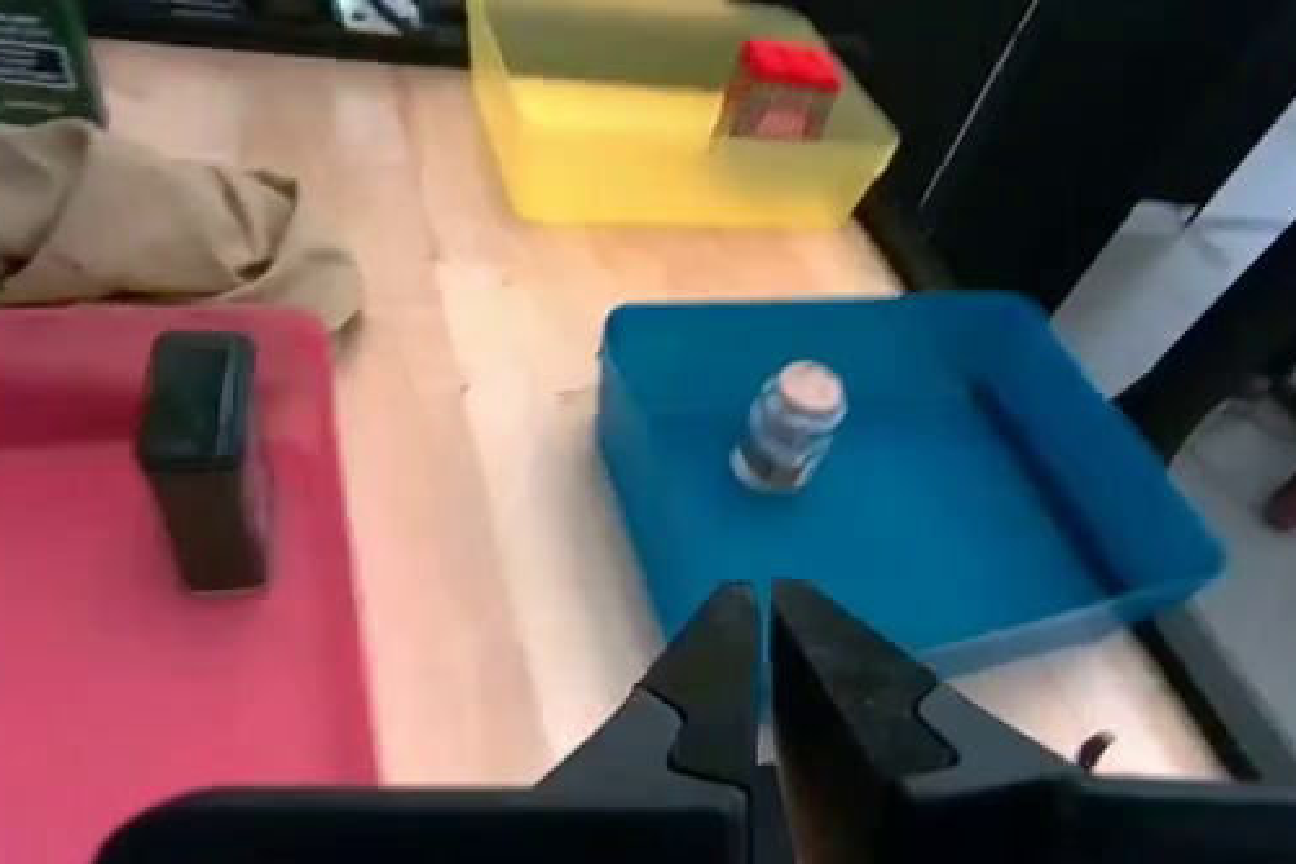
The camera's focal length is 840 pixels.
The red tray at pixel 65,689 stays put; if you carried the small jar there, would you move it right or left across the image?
left
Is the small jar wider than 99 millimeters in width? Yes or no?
no
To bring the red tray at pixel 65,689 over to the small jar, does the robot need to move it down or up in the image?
up
